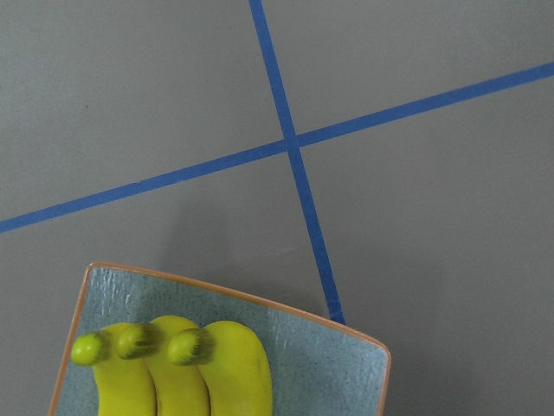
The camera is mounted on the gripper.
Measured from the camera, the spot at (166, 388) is 24.1 cm away.
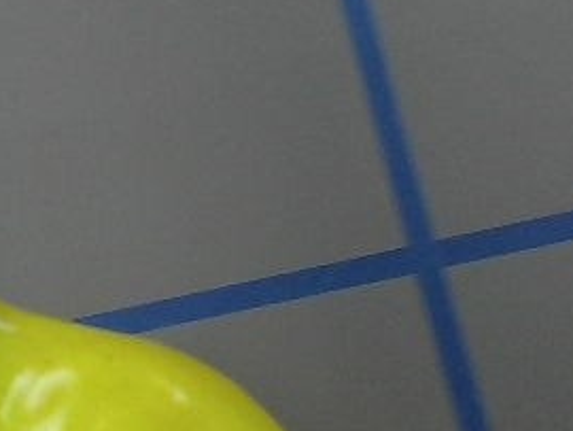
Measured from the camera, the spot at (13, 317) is 16.6 cm away.
